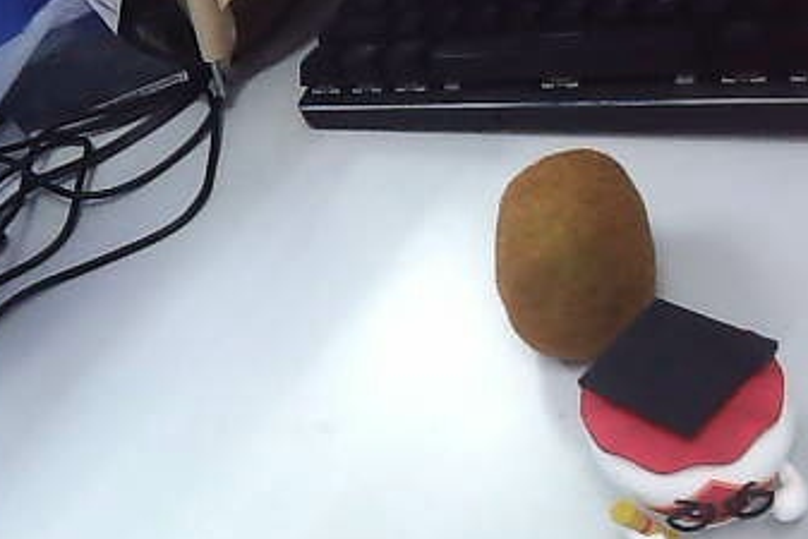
Can you estimate how long the kiwi is in inches? Tell me briefly.
=> close to 2.8 inches
Width of the kiwi greater than 1 inch?
=> yes
What's the camera's distance to the kiwi in inches? Tell me briefly.
=> Roughly 13.5 inches.
